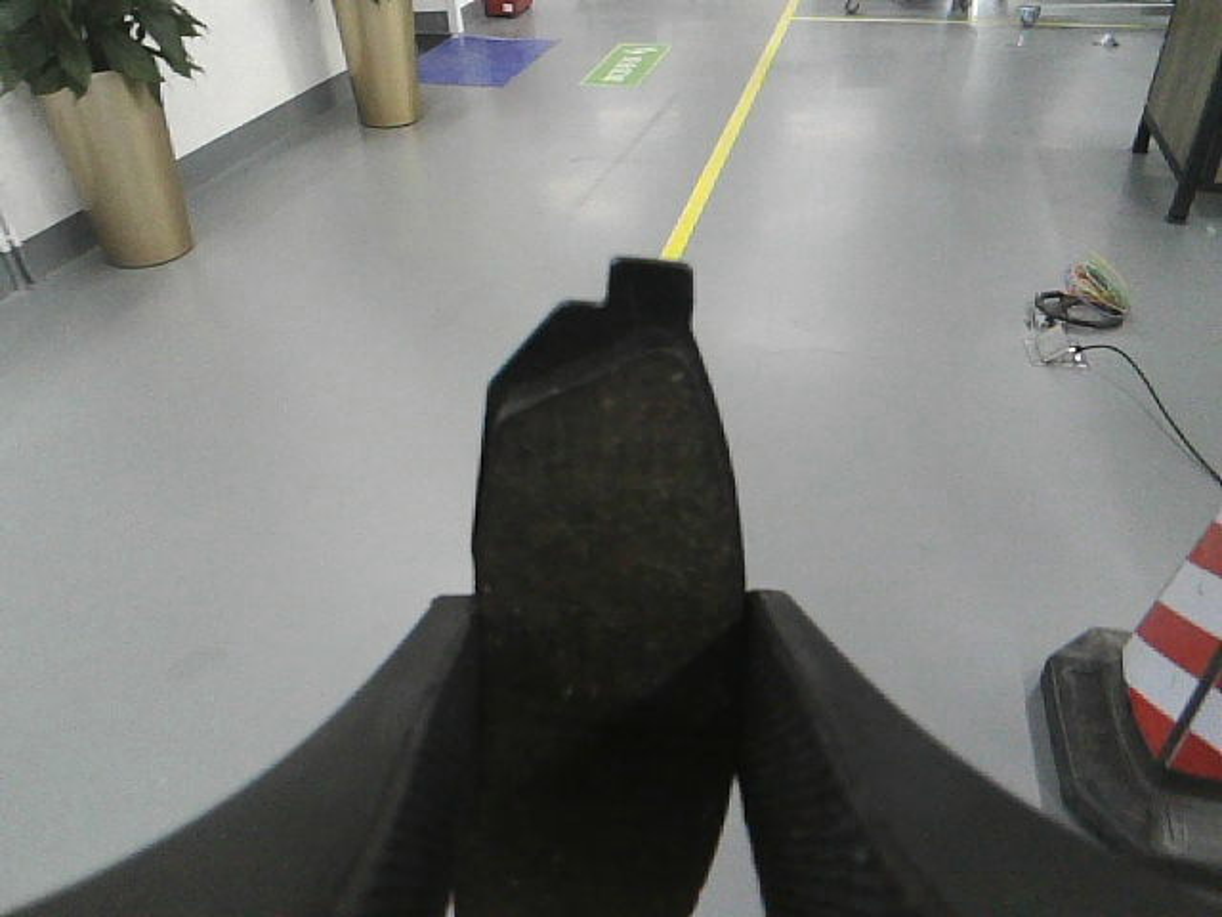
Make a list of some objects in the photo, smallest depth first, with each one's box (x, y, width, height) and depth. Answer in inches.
red white traffic cone: [1043, 514, 179, 372], 49.4 in
green plant: [0, 0, 204, 96], 91.1 in
gold planter: [40, 73, 153, 194], 101.1 in
gold planter: [332, 0, 86, 128], 141.2 in

